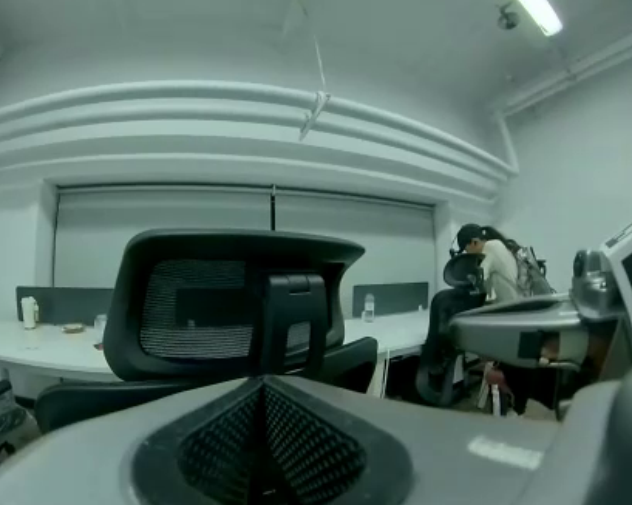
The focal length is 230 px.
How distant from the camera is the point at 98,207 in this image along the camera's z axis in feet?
3.92

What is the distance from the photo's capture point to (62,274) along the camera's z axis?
1034 millimetres

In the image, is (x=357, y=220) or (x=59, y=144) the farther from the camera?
(x=357, y=220)

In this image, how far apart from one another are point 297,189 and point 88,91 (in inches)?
59.37

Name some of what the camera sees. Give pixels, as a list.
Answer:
- chair (234,315)

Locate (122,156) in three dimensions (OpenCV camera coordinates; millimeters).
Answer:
(-1252, -692, 1168)

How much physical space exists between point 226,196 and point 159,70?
44.48 inches

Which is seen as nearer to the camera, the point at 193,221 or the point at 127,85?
the point at 127,85

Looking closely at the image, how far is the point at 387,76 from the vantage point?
1.99m

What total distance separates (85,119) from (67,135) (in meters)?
0.35

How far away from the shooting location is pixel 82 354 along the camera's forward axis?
0.59 m

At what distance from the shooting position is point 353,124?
1427 mm

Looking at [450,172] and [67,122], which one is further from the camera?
[450,172]

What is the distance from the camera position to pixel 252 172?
60.33 inches

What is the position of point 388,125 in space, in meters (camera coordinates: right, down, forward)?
(0.469, -0.766, 1.381)

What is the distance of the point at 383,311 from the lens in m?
1.69

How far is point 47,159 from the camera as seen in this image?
35.39 inches

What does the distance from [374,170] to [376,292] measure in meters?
1.00
